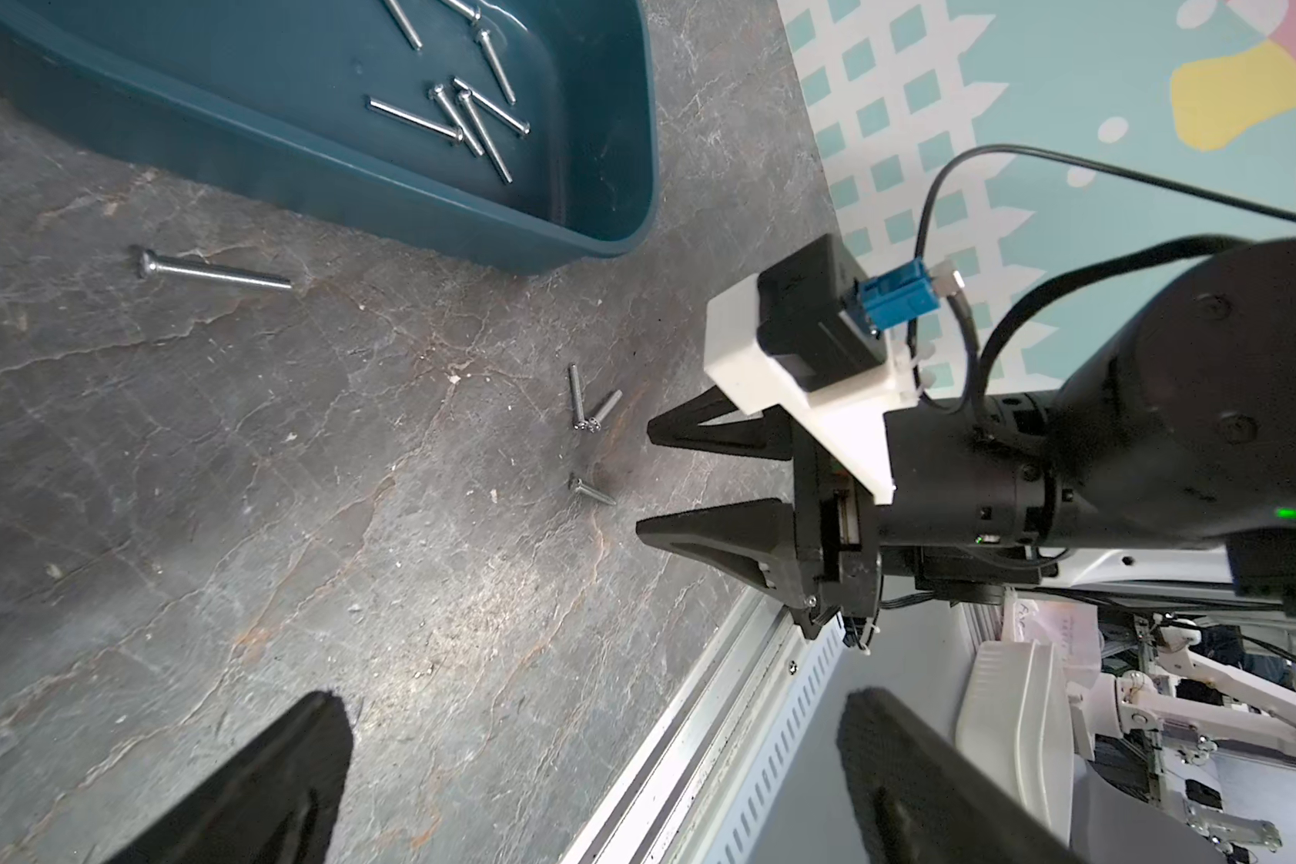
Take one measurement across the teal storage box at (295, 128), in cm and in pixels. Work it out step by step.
Real size ≈ 22.4 cm
Edge pixels: (46, 128), (657, 128)
Size in pixels = 657 - 46 = 611 px
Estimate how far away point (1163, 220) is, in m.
0.471
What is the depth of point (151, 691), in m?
0.155
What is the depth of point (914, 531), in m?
0.208
